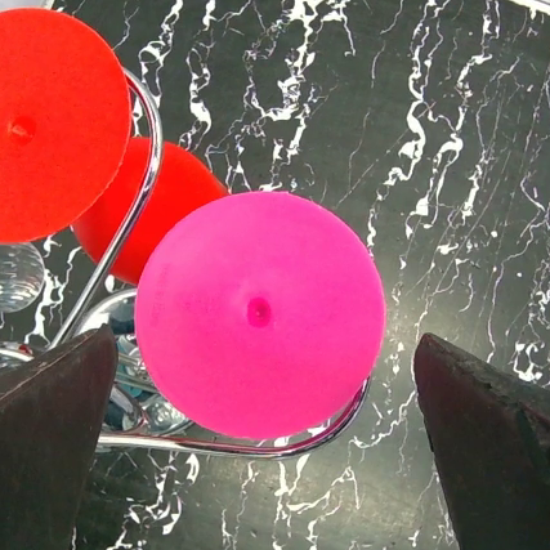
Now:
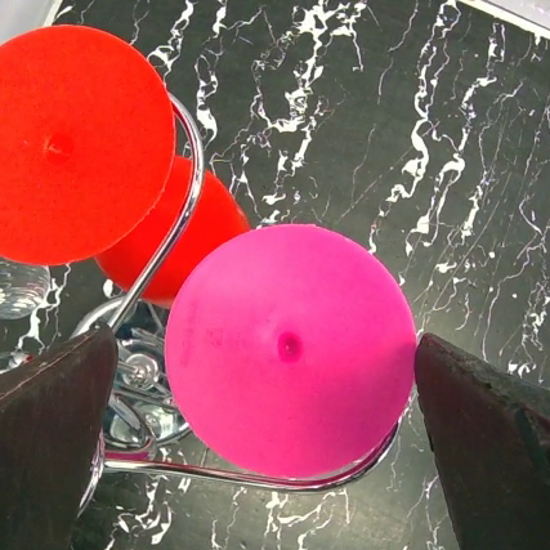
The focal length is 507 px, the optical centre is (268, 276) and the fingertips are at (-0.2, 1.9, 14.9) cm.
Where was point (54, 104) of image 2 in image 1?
[16, 86]
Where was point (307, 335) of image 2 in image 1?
[277, 300]
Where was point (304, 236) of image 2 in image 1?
[275, 203]
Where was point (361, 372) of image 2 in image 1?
[331, 337]
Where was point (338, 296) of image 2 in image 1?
[309, 262]
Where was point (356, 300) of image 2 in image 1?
[327, 266]
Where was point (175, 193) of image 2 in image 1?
[136, 170]
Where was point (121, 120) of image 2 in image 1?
[80, 98]
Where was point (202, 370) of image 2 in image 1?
[172, 338]
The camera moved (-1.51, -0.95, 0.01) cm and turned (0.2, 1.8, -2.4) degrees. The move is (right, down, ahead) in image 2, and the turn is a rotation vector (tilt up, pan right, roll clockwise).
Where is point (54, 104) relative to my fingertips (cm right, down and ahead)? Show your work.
Same point in image 1: (16, 86)
Lens distortion: small
Corrected for the turn = (16, 86) rotated by (-0.2, -1.8, 2.4) degrees = (5, 74)
Disparity in x = 5 − 54 = -49 px
Pixels from centre = 5 − 268 = -263 px
Depth = (focal length × move right − pixels from centre × move ahead) / disparity = (507 × (-1.51) − (-263) × 0.01) / (-49) = (-765.57 − (-2.63)) / (-49) = -762.94 / (-49) = 15.6 cm
Right of the camera = (x − centre x) × depth / focal length = (54 − 268) × 15.6 / 507 = -6.6 cm
Down from the camera = (y − centre y) × depth / focal length = (104 − 276) × 15.6 / 507 = -5.3 cm
From the fingertips = (right, down, depth) − fingertips = (-6.6, -5.3, 15.6) − (-0.2, 1.9, 14.9) = (-6.4, -7.2, 0.7) cm
Between the fingers? no
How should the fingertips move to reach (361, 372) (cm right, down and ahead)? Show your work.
Same point in image 1: (331, 337)
Lens distortion: small
Corrected for the turn = (331, 337) rotated by (-0.2, -1.8, 2.4) degrees = (312, 341)
Disparity in x = 312 − 361 = -49 px
Pixels from centre = 312 − 268 = 44 px
Depth = (focal length × move right − pixels from centre × move ahead) / disparity = (507 × (-1.51) − 44 × 0.01) / (-49) = (-765.57 − 0.44) / (-49) = -766.01 / (-49) = 15.6 cm
Right of the camera = (x − centre x) × depth / focal length = (361 − 268) × 15.6 / 507 = 2.9 cm
Down from the camera = (y − centre y) × depth / focal length = (372 − 276) × 15.6 / 507 = 3.0 cm
From the fingertips = (right, down, depth) − fingertips = (2.9, 3.0, 15.6) − (-0.2, 1.9, 14.9) = (3.1, 1.1, 0.7) cm
Between the fingers? maybe
